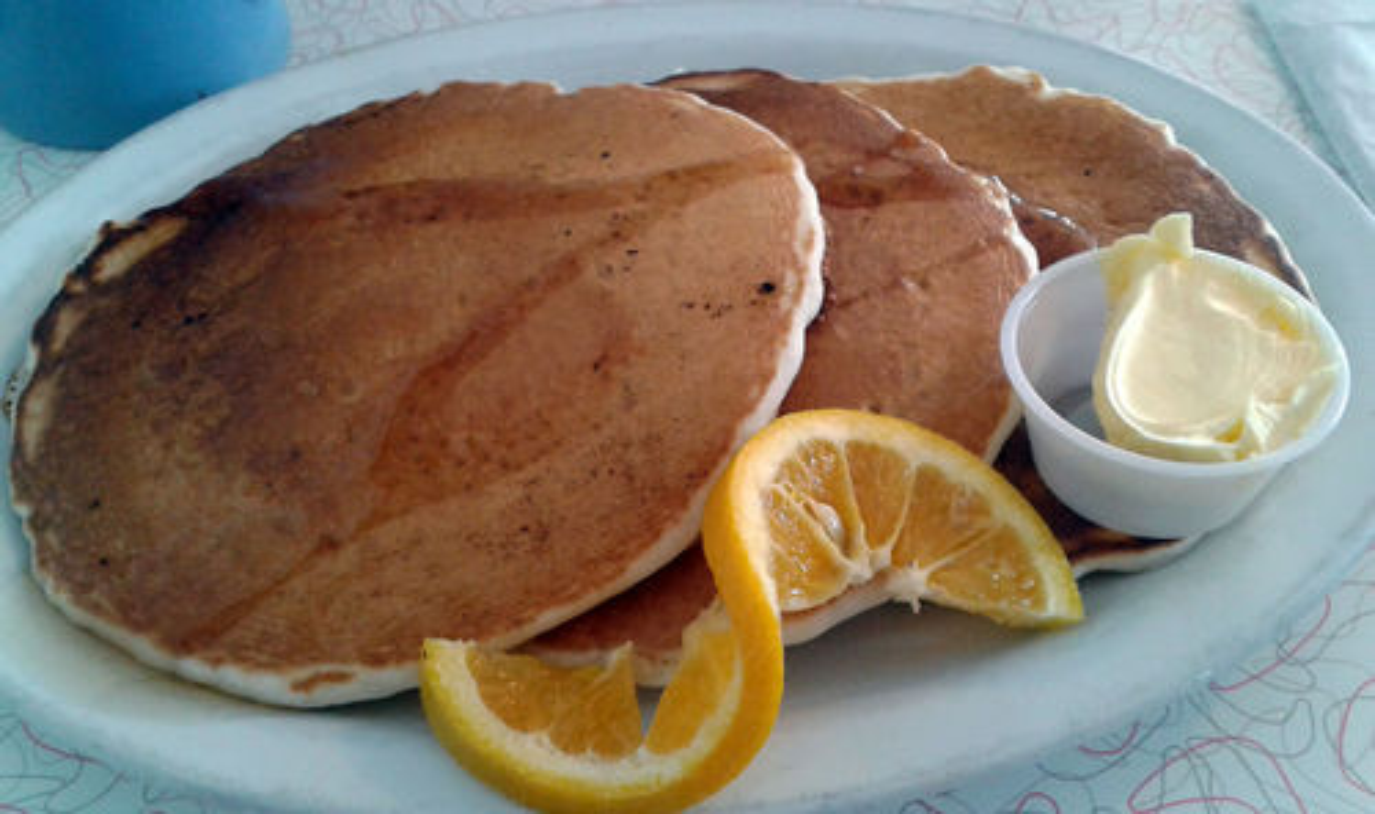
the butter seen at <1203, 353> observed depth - 29.5 cm
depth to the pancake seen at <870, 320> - 32.3 cm
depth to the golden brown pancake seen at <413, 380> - 31.3 cm
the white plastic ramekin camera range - 29.1 cm
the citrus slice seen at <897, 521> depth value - 28.5 cm
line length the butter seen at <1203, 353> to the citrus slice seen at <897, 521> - 6.2 cm
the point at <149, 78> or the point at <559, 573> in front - the point at <559, 573>
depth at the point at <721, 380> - 30.5 cm
